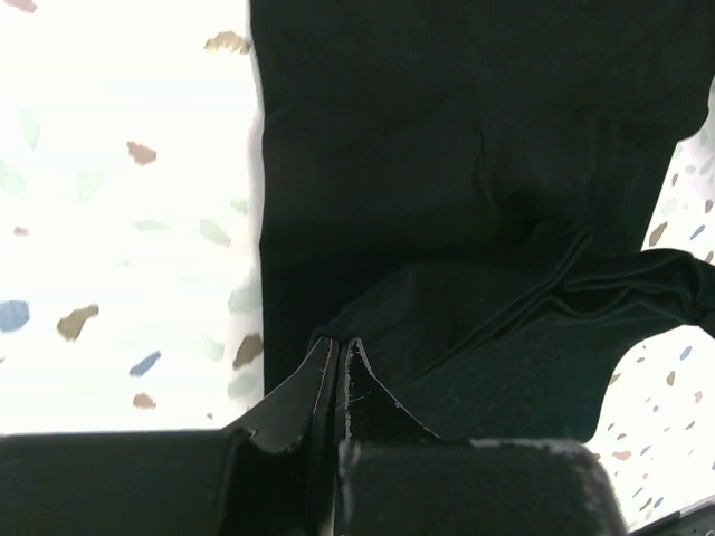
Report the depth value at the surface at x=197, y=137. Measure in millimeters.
172 mm.
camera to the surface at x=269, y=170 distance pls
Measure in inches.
7.2 in.
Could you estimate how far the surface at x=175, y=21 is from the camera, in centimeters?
15.6 cm.
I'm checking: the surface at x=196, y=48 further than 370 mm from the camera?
No.
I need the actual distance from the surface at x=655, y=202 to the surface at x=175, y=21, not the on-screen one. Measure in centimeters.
29.3 cm.
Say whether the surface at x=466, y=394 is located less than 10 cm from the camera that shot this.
No.
